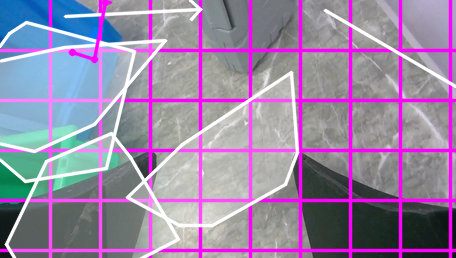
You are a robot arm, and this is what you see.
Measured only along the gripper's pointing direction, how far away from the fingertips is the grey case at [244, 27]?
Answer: The grey case at [244, 27]: 123 millimetres.
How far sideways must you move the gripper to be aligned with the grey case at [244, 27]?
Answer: 17 millimetres right, roughly.
